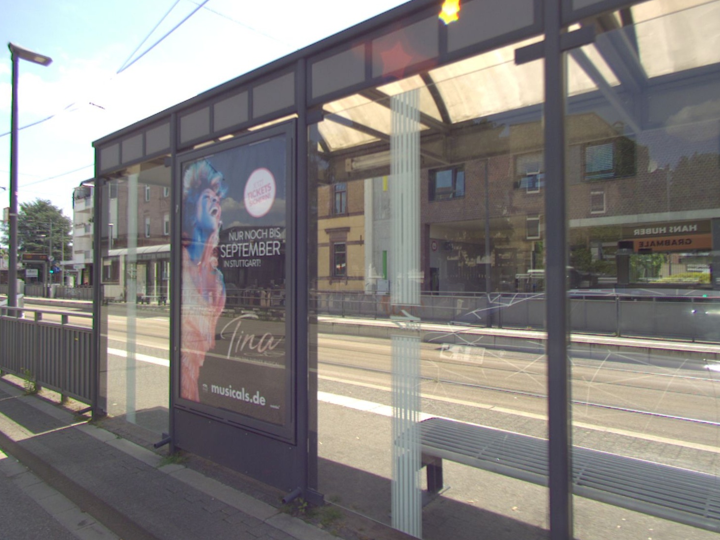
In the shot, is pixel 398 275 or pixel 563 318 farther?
pixel 398 275

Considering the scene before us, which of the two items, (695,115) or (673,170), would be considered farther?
(673,170)

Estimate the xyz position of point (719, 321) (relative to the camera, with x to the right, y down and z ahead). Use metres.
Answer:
(7.47, 1.04, 10.83)

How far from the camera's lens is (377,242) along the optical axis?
2.47 meters

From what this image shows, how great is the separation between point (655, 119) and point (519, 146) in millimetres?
874

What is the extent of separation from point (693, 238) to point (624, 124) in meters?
28.3

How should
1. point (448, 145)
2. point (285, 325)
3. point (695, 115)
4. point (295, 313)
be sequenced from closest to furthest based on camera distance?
point (695, 115) → point (448, 145) → point (285, 325) → point (295, 313)

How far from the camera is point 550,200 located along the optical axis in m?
1.94

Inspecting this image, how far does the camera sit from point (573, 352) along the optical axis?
10.4 m

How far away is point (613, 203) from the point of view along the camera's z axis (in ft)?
68.4

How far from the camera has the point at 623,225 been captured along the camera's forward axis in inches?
833

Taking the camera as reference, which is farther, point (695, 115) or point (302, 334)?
point (302, 334)

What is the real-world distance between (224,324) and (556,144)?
55.6 feet

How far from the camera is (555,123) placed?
76.3 inches

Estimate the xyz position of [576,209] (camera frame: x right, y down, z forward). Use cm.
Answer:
(82, -22, 192)

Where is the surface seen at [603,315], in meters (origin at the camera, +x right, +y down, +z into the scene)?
(5.78, 1.05, 12.19)

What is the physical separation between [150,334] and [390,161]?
1427cm

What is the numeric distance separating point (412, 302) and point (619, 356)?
9.05m

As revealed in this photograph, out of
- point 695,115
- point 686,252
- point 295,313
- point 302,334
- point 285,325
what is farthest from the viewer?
point 686,252

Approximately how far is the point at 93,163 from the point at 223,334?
11032 mm

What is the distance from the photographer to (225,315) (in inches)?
726

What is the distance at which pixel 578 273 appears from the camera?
6.11ft

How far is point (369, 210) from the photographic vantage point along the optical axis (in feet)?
8.25
